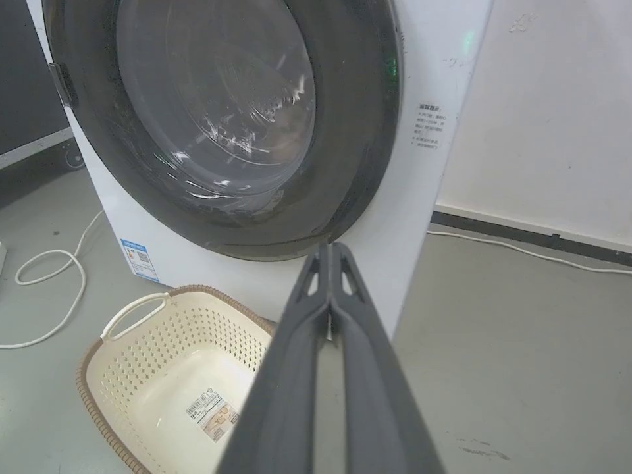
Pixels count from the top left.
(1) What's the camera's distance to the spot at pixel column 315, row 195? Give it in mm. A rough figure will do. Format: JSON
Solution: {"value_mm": 393}
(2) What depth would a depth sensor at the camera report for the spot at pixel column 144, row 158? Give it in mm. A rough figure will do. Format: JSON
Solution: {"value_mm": 504}
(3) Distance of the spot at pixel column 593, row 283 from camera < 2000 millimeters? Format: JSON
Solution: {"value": true}
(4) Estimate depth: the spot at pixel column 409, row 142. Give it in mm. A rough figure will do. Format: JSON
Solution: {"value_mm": 360}
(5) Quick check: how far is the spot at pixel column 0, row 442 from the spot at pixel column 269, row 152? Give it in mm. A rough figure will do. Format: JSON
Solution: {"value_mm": 647}
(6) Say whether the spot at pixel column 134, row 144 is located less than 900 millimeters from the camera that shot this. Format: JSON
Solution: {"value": true}
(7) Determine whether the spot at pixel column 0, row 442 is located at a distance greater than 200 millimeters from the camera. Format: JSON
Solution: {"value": true}
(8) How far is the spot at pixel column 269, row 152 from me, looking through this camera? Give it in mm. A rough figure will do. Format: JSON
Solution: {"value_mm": 474}
